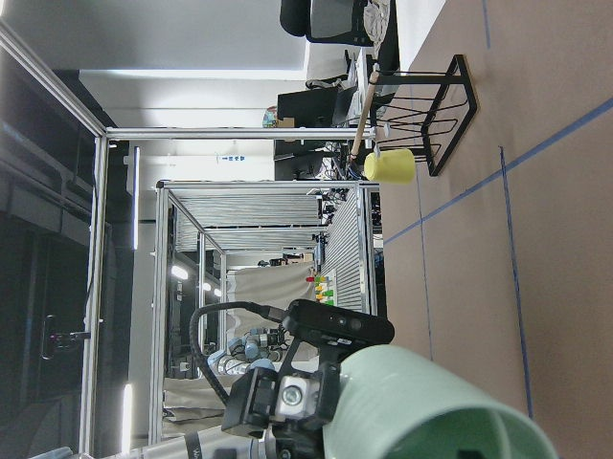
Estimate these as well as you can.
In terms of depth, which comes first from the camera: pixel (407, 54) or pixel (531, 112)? pixel (531, 112)
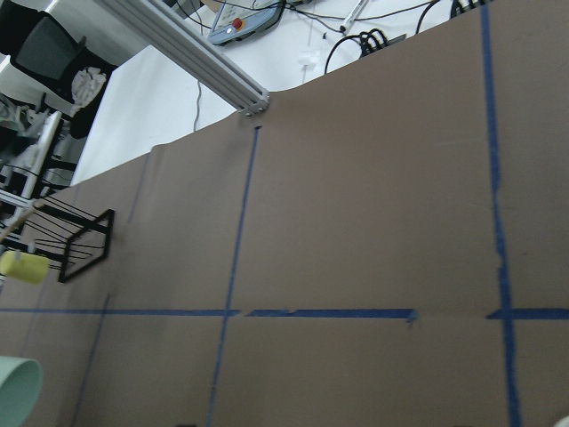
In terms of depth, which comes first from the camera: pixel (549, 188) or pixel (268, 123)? pixel (549, 188)
